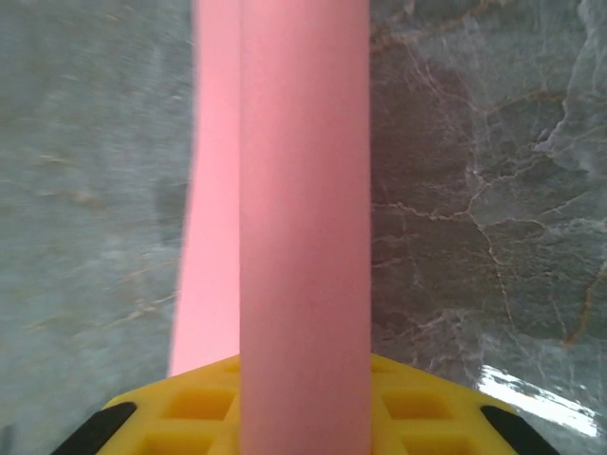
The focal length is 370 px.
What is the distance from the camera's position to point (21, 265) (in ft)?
0.822

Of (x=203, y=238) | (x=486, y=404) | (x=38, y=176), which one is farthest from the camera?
(x=38, y=176)

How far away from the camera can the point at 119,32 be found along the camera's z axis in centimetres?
15.9

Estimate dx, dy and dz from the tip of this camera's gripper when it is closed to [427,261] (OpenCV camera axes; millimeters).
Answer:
(36, -24, 19)

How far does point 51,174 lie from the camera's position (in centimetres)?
20.8

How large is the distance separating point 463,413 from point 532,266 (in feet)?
0.178

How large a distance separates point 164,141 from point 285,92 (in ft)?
0.422

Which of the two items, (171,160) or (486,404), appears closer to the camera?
(486,404)

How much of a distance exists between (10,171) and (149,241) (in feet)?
0.431

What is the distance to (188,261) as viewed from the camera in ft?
0.541

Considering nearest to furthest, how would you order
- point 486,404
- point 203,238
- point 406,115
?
point 486,404 < point 406,115 < point 203,238

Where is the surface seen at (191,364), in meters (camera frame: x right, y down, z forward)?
(-0.056, 0.068, 0.179)

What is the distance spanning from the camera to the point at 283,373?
0.046m

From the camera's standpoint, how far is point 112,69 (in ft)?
0.543

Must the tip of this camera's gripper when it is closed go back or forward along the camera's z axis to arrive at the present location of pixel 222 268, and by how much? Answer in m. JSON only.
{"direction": "forward", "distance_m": 0.060}

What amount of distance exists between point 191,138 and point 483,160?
10.9 centimetres

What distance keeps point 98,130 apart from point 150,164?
0.040m

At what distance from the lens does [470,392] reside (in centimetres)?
6.8

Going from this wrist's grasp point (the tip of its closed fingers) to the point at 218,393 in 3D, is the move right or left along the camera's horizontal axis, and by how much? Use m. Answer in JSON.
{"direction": "left", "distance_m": 0.017}

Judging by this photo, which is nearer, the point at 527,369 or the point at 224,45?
the point at 527,369

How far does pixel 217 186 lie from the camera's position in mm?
148

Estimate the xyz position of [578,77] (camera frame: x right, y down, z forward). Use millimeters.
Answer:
(63, -34, 86)

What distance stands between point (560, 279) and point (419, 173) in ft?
0.150

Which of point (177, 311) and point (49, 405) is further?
point (49, 405)

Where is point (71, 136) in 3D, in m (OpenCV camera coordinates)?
(-0.123, -0.046, 0.191)

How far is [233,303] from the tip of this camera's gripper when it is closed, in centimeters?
6.7

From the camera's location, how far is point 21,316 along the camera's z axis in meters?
0.266
